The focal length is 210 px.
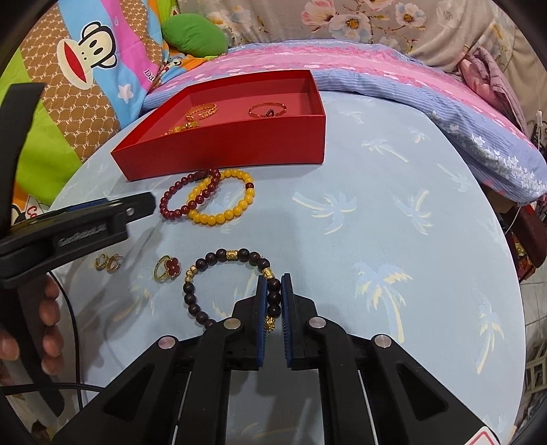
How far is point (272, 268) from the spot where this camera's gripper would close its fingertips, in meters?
0.01

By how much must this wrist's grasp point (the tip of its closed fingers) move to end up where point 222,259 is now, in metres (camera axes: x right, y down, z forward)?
(-0.037, -0.016, 0.012)

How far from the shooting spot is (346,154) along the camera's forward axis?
198 millimetres

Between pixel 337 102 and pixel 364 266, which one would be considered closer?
pixel 364 266

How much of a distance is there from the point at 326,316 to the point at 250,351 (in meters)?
0.06

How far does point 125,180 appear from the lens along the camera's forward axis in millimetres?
229

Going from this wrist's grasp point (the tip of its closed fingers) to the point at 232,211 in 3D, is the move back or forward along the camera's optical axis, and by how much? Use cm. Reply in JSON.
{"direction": "forward", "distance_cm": 3.4}

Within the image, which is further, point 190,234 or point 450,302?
point 190,234

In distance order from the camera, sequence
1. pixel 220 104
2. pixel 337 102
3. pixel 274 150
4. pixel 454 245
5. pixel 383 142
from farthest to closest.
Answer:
1. pixel 220 104
2. pixel 337 102
3. pixel 383 142
4. pixel 274 150
5. pixel 454 245

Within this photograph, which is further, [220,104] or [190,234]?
[220,104]

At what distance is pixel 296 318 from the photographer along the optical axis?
0.08 metres

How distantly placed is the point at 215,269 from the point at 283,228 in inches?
2.21

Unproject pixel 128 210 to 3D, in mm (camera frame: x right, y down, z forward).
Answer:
(-97, -13, 116)

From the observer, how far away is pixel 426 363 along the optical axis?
0.269ft

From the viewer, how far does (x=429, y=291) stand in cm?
10.8

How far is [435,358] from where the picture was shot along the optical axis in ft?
0.27

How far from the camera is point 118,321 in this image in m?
0.12

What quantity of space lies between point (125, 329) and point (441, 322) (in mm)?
218

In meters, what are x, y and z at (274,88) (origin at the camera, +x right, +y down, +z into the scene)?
(-0.001, -0.258, 0.324)

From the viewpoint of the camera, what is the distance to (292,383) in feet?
0.30

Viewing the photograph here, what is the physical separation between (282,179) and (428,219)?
0.13 meters

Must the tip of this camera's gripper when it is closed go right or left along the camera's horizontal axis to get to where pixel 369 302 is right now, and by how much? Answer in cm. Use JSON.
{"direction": "right", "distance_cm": 5.5}

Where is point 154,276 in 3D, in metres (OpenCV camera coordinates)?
(-0.091, 0.035, 0.140)

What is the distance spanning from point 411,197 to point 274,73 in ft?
1.02

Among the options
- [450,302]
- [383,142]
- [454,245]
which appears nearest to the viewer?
[450,302]

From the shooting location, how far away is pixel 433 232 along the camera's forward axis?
5.26 inches

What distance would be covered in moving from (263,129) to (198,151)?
0.224 feet
